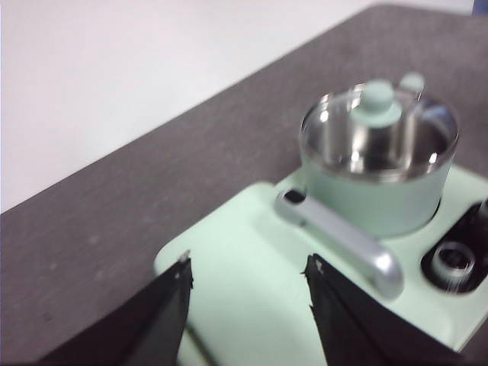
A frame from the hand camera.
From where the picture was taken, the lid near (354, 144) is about 0.439 m away.
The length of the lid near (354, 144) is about 0.164 m.
